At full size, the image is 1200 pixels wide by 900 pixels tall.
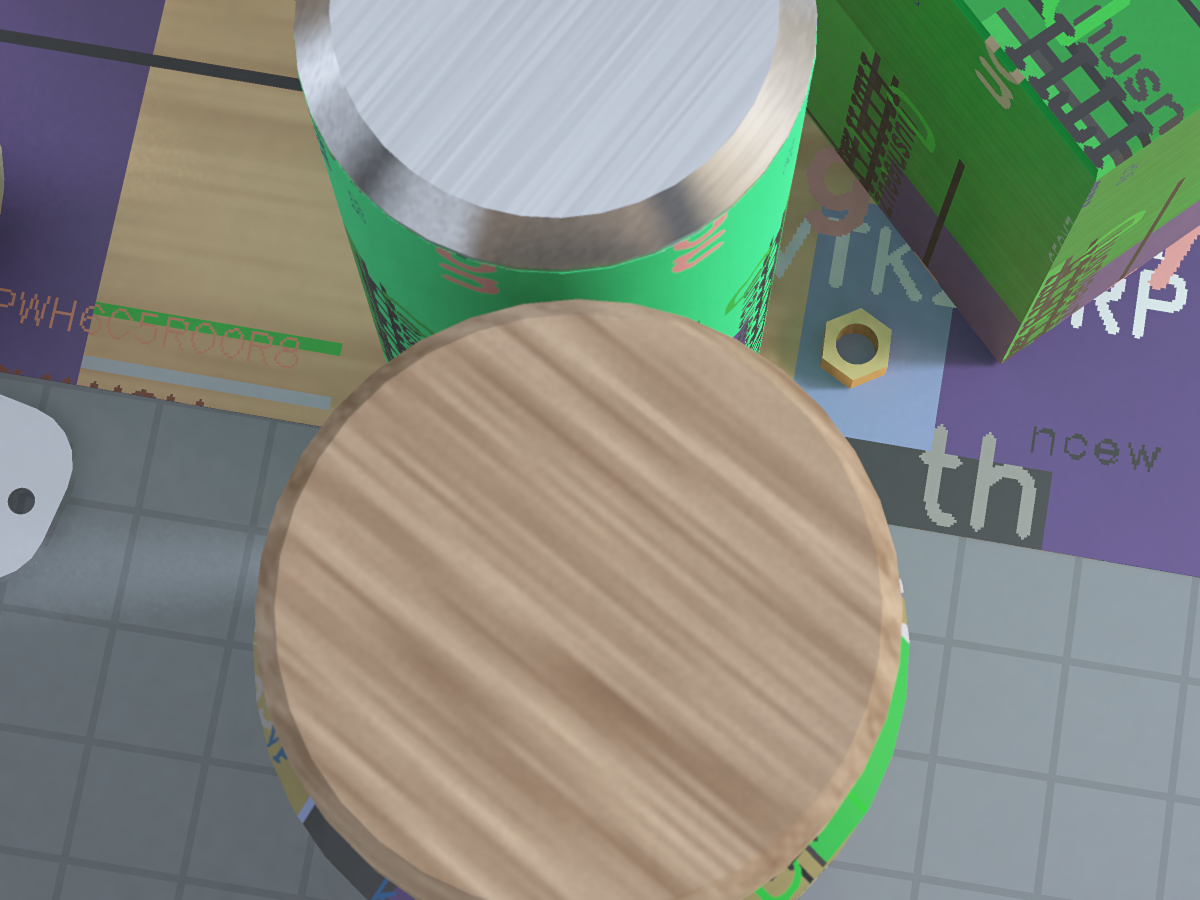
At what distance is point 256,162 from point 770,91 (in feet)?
0.51

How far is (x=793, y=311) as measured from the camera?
399 millimetres

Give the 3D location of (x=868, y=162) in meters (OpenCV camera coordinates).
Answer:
(0.039, -0.042, 0.393)

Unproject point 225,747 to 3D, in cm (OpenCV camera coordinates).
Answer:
(-5.4, 4.3, 38.4)

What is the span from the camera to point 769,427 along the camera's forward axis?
0.24m

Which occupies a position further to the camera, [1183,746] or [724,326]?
[1183,746]

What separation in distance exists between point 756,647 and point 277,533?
0.04m

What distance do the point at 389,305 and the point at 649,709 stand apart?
0.284 ft

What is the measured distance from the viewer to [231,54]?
0.41 meters

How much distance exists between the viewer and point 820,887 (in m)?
0.38

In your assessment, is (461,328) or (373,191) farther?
(373,191)

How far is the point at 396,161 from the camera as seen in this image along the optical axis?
263 millimetres

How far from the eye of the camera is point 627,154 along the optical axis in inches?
10.36

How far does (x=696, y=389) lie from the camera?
242 millimetres

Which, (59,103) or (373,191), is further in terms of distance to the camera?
(59,103)

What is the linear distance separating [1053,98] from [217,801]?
0.512 feet

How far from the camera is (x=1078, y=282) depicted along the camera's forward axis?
0.38 m
